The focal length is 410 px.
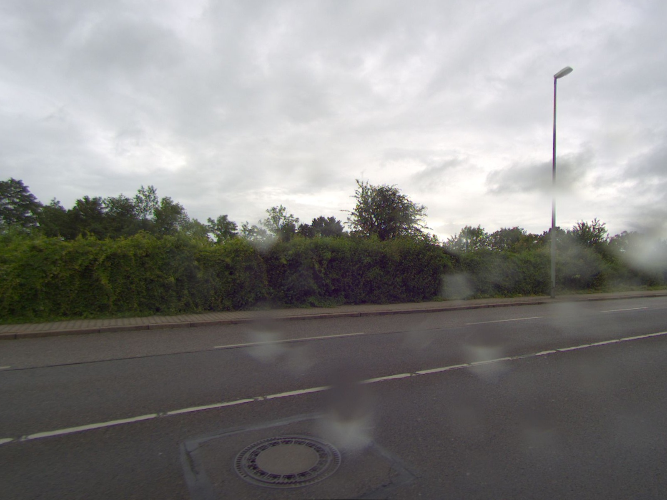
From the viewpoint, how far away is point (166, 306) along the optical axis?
1175cm

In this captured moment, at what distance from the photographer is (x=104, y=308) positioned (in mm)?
10975

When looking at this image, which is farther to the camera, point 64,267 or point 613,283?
point 613,283

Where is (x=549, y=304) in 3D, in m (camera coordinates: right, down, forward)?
(7.91, 1.92, 14.70)

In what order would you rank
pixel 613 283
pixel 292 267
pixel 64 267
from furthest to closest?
pixel 613 283
pixel 292 267
pixel 64 267

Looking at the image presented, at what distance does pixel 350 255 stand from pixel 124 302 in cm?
736

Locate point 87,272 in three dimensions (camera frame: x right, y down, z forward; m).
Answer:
(-6.48, 0.57, 11.09)

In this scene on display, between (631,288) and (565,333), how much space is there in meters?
19.4

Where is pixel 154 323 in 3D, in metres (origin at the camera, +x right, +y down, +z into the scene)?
(-4.18, 1.66, 9.78)

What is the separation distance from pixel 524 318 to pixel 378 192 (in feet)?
37.7

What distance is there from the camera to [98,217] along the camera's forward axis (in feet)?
225

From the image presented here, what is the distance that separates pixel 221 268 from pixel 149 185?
6668 centimetres

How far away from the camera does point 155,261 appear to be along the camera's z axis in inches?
471

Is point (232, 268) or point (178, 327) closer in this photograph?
point (178, 327)

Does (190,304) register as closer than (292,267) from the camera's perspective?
Yes

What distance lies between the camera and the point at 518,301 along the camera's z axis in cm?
1607

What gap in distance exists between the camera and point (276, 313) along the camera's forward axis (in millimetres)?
11745

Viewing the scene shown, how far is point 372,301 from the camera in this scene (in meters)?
14.8

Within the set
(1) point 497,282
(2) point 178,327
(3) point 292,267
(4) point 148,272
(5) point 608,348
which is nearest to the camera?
(5) point 608,348

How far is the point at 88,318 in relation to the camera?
10495mm

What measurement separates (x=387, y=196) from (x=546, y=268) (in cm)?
870

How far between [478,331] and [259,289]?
6.92 meters

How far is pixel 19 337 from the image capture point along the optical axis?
853cm
